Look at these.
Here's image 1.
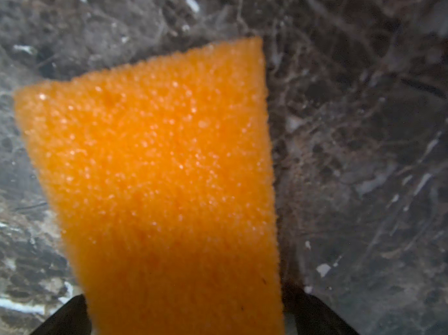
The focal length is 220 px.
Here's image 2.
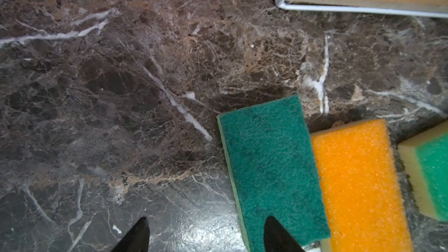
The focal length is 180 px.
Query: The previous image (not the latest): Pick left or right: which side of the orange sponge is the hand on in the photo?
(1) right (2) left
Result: (1) right
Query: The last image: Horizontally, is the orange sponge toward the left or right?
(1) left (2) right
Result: (2) right
